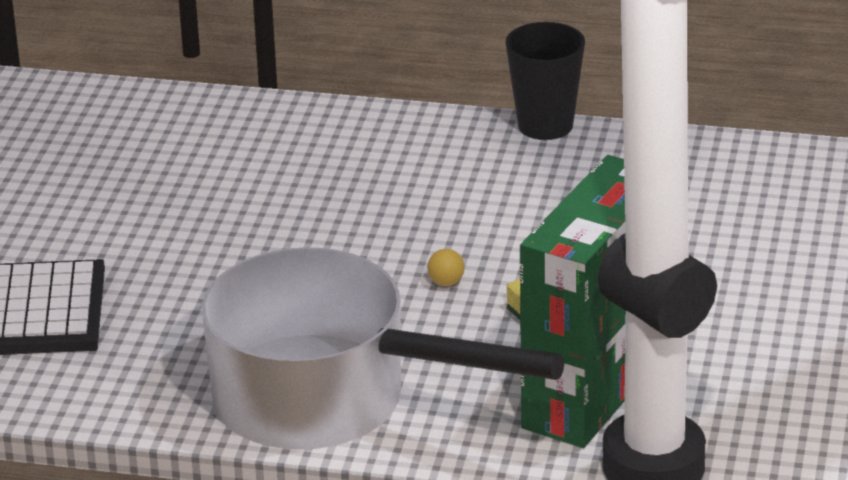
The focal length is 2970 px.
how far away is the ball at (445, 267) from the camera in this shot

2.70 m.

How far away does the cup at (545, 77) sit from the point where this was shot?

2.88 m.

How far does the camera sit from the point at (318, 380)?

2.48 m.

Is the box at (574, 310) at less than 2 m from the camera? Reply YES or NO.

NO.

How far is the point at (84, 443) from the cup at (545, 77)?

0.63 m.

distance camera the pot at (319, 322)

2.65 m.

depth from camera for the point at (98, 271)

2.73 m.

depth of the point at (84, 443)

2.54 m.

